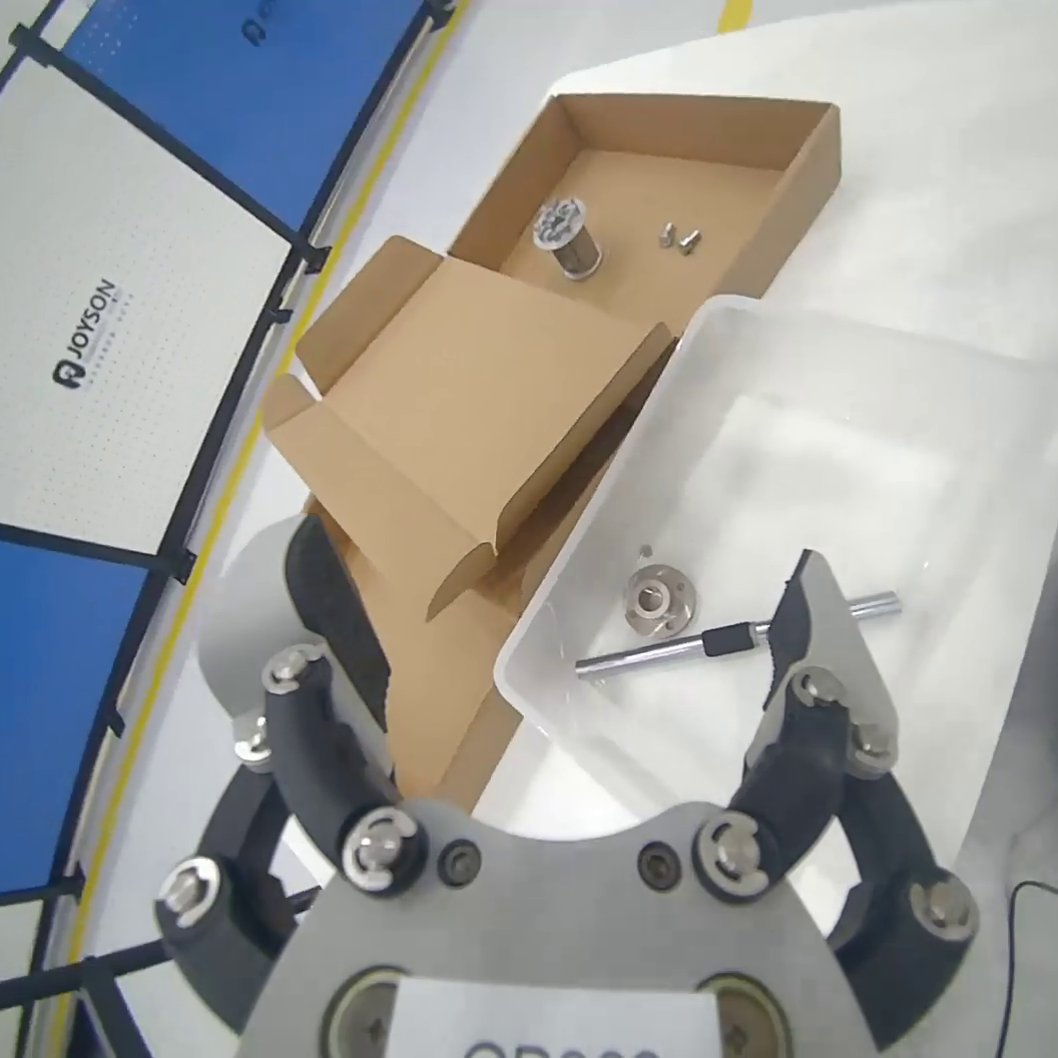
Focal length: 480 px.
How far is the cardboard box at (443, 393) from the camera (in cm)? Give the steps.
Real size ≈ 25.5 cm
Edges: (340, 524), (529, 286)
Size in pixels = √((529 − 340)² + (524 − 286)²) = 304 px
Depth = focal length × real size ÷ size in pixels = 480 × 25.5 ÷ 304 = 40.3 cm
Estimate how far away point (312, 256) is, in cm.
186.4
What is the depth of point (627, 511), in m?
0.378
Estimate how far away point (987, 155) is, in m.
0.305
